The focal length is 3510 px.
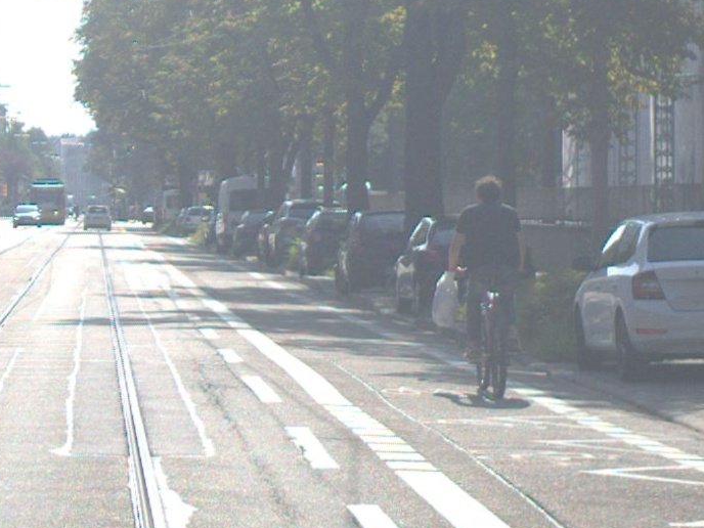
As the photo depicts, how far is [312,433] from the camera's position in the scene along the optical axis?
877 inches

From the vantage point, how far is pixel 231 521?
642 inches

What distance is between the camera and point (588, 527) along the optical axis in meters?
16.2

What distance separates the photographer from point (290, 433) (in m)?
22.3

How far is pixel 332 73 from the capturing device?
261ft

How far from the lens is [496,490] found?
1840 cm

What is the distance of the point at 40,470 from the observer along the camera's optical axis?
19322mm

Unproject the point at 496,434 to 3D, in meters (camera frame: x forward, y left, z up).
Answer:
(22.76, -0.93, -1.09)

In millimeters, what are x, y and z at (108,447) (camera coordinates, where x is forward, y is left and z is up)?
(21064, 1457, -1096)

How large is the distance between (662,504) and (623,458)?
11.0 ft

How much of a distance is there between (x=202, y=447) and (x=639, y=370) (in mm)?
11746

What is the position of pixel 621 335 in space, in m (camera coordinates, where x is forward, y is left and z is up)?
(32.89, -2.50, -0.65)

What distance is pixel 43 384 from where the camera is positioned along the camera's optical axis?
27884 millimetres

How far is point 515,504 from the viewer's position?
17.7 m
